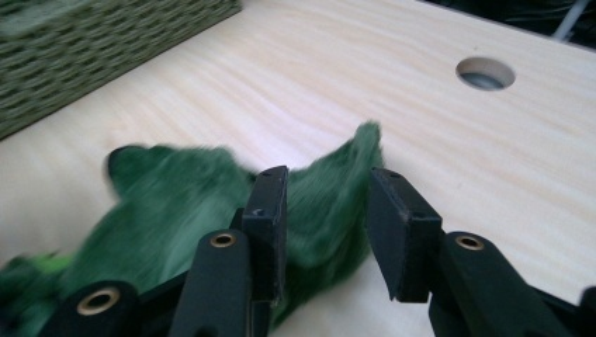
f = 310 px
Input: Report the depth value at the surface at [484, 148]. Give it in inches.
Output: Around 9.1 in.
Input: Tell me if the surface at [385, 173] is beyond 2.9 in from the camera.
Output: Yes
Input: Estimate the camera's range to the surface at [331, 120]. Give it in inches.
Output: I'd estimate 10.4 in.
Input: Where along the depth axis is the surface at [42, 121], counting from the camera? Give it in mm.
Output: Somewhere near 301 mm.
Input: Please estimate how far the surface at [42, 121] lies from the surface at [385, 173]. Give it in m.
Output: I'd say 0.349 m.
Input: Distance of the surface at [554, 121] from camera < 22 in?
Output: Yes
